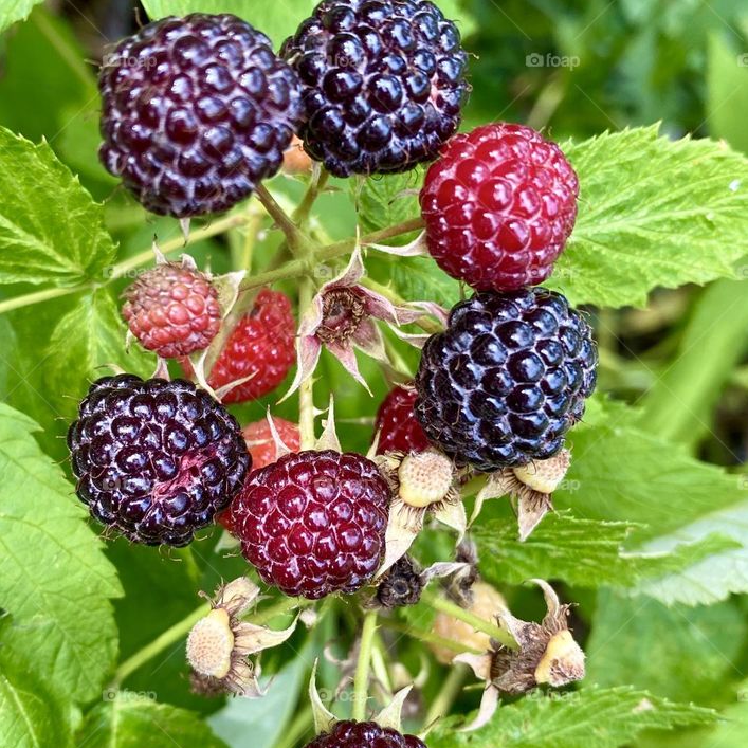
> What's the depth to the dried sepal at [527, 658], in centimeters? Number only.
12.6
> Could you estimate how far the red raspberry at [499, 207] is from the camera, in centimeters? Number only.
11.5
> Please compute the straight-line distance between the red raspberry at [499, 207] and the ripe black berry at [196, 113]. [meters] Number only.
0.023
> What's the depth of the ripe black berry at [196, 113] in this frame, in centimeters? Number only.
10.9
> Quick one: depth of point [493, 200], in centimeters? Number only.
11.5
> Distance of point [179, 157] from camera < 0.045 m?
no
